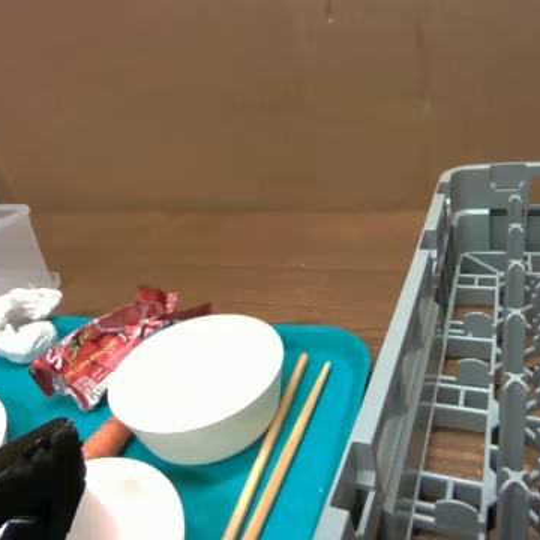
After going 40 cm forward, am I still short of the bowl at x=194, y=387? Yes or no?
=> No.
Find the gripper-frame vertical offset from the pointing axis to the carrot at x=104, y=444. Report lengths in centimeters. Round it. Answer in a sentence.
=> The gripper's vertical error to the carrot at x=104, y=444, expressed in its own frame, is 17 cm down.
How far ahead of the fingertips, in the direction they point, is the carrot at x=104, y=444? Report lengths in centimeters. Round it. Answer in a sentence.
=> In the gripper's forward direction, the gap from the tips to the carrot at x=104, y=444 measures 17 cm.
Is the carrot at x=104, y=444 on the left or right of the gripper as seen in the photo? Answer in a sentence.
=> With the gripper as reference, the carrot at x=104, y=444 sits to the left.
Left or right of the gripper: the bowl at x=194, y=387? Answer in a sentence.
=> For alignment with the bowl at x=194, y=387, the direction of travel is left.
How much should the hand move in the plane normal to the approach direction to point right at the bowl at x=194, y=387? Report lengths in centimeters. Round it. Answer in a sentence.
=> To line the gripper up with the bowl at x=194, y=387 in its own frame, it should move 8 cm left and 14 cm down.
